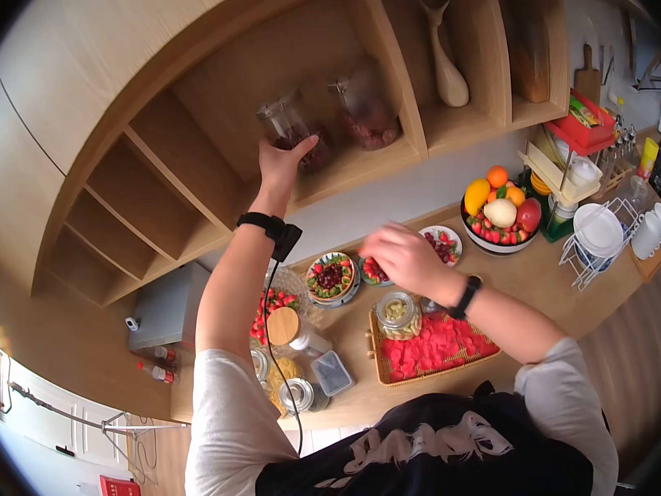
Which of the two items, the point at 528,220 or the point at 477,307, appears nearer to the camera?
the point at 477,307

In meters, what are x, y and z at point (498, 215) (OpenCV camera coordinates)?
(0.410, -0.076, 0.516)

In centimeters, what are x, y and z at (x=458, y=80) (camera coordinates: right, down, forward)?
(27.0, -35.3, 40.0)

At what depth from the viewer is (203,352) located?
0.28m

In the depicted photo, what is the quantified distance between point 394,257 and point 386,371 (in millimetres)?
447

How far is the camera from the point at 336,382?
65.1cm

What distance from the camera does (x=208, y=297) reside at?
0.32 m

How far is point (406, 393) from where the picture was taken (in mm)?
573

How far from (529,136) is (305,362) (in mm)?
987

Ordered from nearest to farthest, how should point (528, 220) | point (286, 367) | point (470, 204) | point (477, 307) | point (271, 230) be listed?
1. point (477, 307)
2. point (271, 230)
3. point (528, 220)
4. point (470, 204)
5. point (286, 367)

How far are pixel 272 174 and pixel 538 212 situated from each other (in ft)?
2.04

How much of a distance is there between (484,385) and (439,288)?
0.830ft

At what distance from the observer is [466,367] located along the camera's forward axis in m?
0.53

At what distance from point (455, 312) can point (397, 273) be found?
0.11m

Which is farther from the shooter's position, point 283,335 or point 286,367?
point 286,367

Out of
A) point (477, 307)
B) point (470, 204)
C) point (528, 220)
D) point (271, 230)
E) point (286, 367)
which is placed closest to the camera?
point (477, 307)

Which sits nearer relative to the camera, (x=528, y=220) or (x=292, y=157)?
(x=292, y=157)

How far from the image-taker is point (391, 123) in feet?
1.38

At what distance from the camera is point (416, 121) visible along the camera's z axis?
35.6cm

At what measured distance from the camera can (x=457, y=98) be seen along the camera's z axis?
42.5 cm

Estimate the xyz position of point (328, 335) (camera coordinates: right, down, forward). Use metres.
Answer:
(-0.006, 0.275, 0.762)

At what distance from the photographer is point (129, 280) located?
621 mm

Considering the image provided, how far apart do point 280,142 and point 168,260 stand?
0.41 meters
